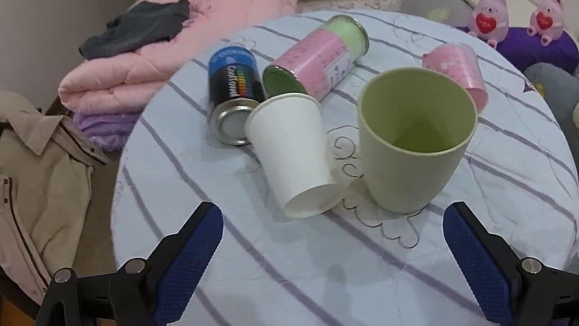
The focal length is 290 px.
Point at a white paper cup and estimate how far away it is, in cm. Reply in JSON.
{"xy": [293, 154], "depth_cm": 21.5}
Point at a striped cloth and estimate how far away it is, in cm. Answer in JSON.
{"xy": [319, 291], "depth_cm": 18.8}
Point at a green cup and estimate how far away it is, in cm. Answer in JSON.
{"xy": [413, 139], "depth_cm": 23.6}
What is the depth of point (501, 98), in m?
0.32
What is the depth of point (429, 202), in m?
0.23
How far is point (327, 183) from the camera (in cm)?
20.3
